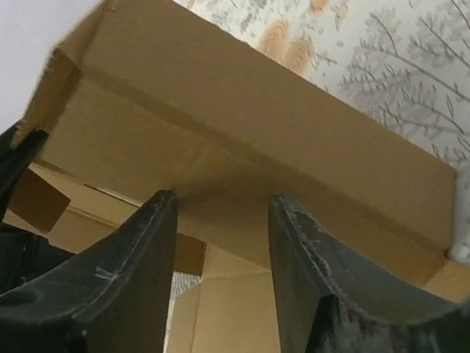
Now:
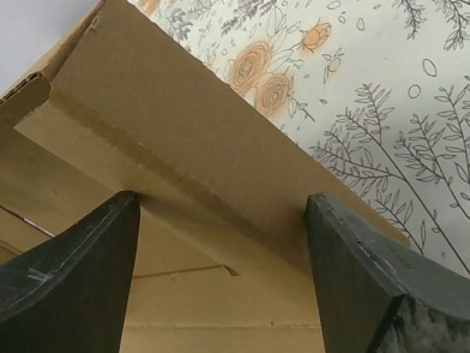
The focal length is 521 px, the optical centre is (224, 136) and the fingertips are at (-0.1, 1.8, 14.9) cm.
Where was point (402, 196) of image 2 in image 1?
[425, 86]
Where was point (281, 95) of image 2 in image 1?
[303, 56]
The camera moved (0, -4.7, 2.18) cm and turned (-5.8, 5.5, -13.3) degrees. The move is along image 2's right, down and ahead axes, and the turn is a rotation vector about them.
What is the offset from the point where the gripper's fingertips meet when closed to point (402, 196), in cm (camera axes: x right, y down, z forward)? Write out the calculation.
In image 1: (425, 86)
Lens distortion: small
Without the rotation = (425, 86) rotated by (5.8, -5.5, 13.3) degrees = (383, 76)
Disparity in y = 76 - 196 = -120 px
Pixels from centre = 76 - 136 = -60 px
Depth = (focal length * move down - pixels from centre * move ahead) / disparity = (521 * (-4.7) - (-60) * 2.18) / (-120) = (-2448.7 - (-130.8)) / (-120) = -2317.9 / (-120) = 19.3 cm
Right of the camera = (x - centre x) * depth / focal length = (402 - 224) * 19.3 / 521 = 6.6 cm
Down from the camera = (y - centre y) * depth / focal length = (196 - 136) * 19.3 / 521 = 2.2 cm
Offset = (right, down, depth) - fingertips = (6.6, 2.2, 19.3) - (-0.1, 1.8, 14.9) = (6.7, 0.4, 4.4) cm
Between the fingers? no
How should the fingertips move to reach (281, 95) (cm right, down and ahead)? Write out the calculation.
In image 1: (303, 56)
Lens distortion: small
Without the rotation = (303, 56) rotated by (5.8, -5.5, 13.3) degrees = (276, 18)
Disparity in y = 18 - 95 = -77 px
Pixels from centre = 18 - 136 = -118 px
Depth = (focal length * move down - pixels from centre * move ahead) / disparity = (521 * (-4.7) - (-118) * 2.18) / (-77) = (-2448.7 - (-257.24)) / (-77) = -2191.46 / (-77) = 28.5 cm
Right of the camera = (x - centre x) * depth / focal length = (281 - 224) * 28.5 / 521 = 3.1 cm
Down from the camera = (y - centre y) * depth / focal length = (95 - 136) * 28.5 / 521 = -2.2 cm
Offset = (right, down, depth) - fingertips = (3.1, -2.2, 28.5) - (-0.1, 1.8, 14.9) = (3.2, -4.0, 13.6) cm
Between the fingers? no
